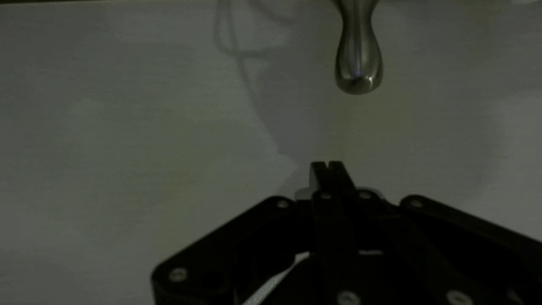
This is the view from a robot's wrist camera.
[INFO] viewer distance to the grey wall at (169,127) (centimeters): 33.1
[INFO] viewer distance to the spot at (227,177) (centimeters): 32.8
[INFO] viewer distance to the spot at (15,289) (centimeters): 35.5
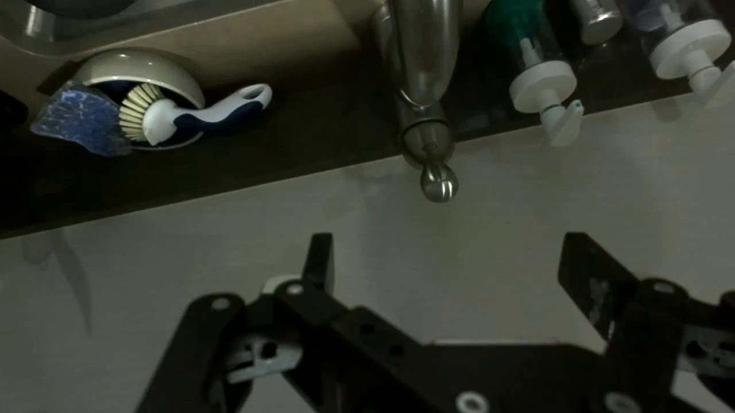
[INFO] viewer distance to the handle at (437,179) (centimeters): 30.2
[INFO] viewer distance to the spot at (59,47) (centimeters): 42.1
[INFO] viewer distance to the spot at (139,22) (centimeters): 41.7
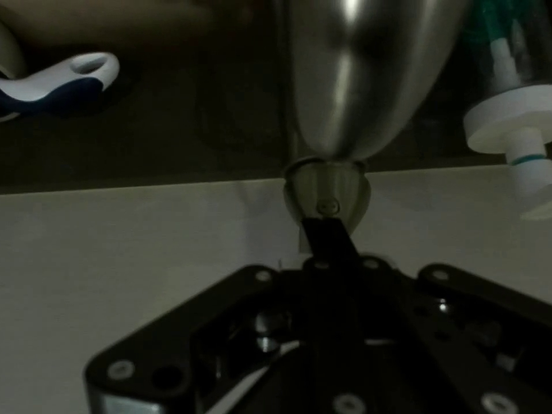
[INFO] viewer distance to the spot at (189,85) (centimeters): 36.3
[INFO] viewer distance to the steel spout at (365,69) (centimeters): 8.1
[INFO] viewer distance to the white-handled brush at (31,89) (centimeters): 29.9
